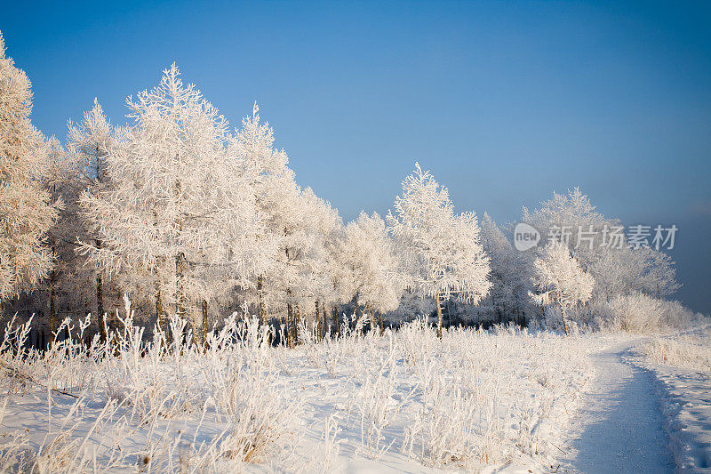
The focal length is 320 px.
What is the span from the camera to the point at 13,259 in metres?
10.4

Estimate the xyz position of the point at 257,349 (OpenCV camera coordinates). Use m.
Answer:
(-0.98, 1.13, 3.18)

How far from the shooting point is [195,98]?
11.5 meters

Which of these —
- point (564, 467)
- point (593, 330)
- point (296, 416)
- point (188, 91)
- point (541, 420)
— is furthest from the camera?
point (593, 330)

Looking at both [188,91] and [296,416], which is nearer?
[296,416]

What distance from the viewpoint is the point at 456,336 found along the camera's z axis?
11.7 m

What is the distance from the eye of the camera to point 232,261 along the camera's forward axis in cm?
1120

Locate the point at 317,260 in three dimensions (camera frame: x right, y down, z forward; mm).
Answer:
(-2044, 1250, 17281)

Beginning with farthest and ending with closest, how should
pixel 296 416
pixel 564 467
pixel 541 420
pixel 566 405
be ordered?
pixel 566 405 > pixel 541 420 > pixel 564 467 > pixel 296 416

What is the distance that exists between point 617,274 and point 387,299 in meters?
20.3

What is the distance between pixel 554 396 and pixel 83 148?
1884cm

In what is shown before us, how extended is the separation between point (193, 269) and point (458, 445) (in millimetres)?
11429

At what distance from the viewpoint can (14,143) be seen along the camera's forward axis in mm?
11117

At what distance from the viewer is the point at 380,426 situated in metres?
2.97

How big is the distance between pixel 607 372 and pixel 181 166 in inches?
576

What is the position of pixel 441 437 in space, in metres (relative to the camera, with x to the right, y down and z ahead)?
(0.79, 1.84, 2.93)

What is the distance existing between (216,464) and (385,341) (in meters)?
10.5

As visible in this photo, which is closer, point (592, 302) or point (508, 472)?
point (508, 472)

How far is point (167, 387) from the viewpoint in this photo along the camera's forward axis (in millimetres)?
4219

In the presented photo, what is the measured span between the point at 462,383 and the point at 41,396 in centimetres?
566

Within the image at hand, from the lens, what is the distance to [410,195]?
52.2 feet

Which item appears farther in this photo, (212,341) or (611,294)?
(611,294)

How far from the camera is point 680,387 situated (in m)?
6.28
